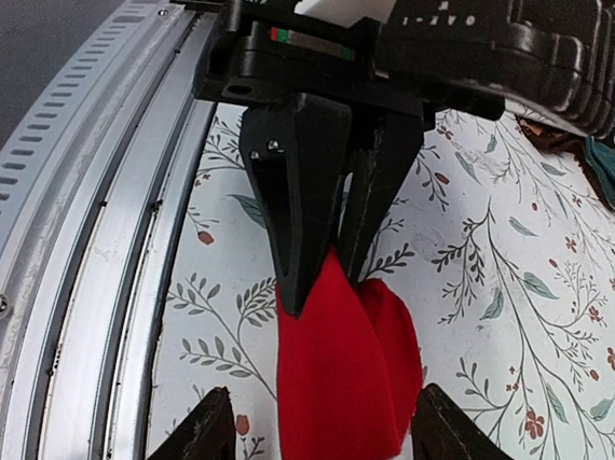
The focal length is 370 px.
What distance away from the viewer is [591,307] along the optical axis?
199 mm

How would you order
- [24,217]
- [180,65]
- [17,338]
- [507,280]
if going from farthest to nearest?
1. [180,65]
2. [507,280]
3. [24,217]
4. [17,338]

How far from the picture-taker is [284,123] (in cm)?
11.1

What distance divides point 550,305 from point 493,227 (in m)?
0.064

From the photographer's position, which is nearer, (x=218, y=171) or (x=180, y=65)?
(x=218, y=171)

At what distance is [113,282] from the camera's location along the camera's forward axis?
14.9cm

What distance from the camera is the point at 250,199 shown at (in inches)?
7.48

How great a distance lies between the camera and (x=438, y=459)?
0.075m

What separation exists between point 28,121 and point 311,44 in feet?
0.653

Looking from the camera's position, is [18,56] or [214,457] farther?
[18,56]

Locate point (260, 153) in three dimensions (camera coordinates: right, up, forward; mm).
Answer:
(-19, 31, 144)

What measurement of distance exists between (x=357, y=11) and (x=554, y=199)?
0.247m

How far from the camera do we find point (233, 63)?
0.102 m

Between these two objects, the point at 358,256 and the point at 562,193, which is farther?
the point at 562,193

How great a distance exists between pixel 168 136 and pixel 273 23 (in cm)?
12.5

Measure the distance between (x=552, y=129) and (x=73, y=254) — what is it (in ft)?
1.316

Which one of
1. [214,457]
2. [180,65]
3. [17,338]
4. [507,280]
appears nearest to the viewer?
[214,457]

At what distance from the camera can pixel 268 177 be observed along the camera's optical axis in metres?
0.150

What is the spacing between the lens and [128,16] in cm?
26.9

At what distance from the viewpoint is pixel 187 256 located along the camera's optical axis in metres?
0.164

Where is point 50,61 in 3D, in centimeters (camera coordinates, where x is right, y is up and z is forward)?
(-20.2, 12.8, 21.7)

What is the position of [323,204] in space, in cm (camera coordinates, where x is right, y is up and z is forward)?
(0.5, 0.8, 11.8)

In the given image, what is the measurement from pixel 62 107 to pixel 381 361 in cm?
23.7
